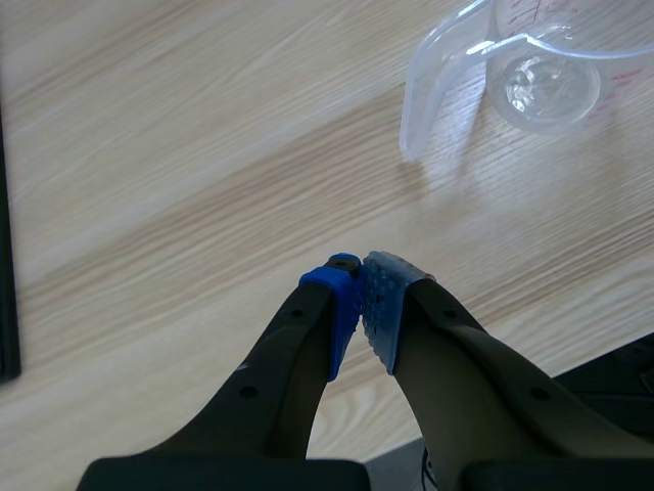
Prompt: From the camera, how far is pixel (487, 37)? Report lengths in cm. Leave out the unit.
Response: 26.3

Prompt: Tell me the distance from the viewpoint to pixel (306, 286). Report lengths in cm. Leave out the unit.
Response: 10.2

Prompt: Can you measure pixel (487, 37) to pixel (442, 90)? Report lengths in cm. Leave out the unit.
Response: 4.8

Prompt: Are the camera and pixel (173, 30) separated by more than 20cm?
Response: Yes.

